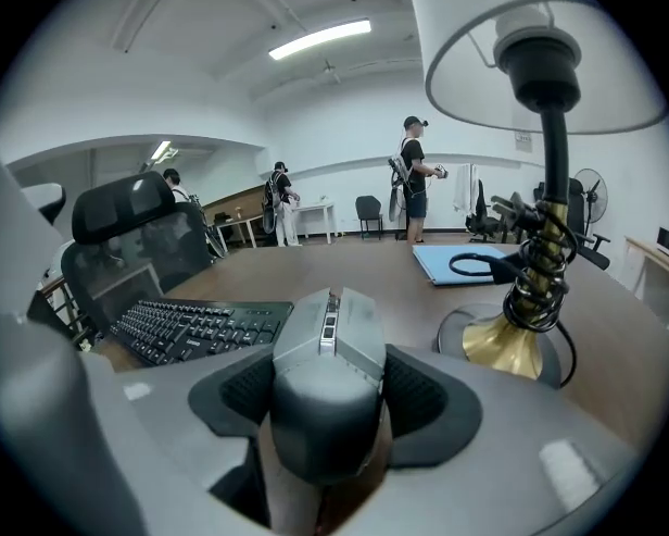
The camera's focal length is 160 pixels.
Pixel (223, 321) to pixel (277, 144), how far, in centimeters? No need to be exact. I get 415 cm.
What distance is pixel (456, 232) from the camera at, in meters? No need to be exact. Roughly 2.94 m from the viewpoint.
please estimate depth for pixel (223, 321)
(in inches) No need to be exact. Roughly 8 in from the viewpoint.
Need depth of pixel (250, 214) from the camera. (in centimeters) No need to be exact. It's about 411 cm away.
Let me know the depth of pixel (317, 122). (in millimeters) I'd say 2609 mm.
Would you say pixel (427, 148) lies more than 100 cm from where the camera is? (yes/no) yes
